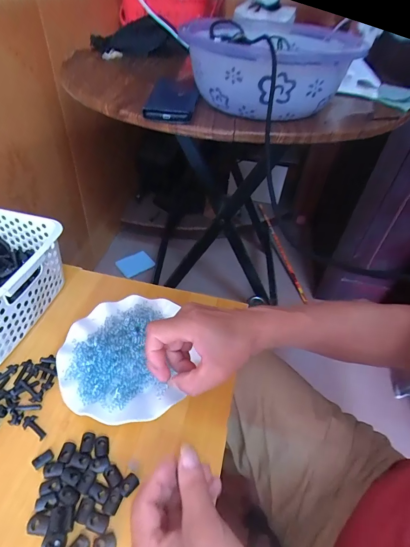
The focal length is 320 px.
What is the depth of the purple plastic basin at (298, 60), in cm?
52.0
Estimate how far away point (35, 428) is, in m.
0.362
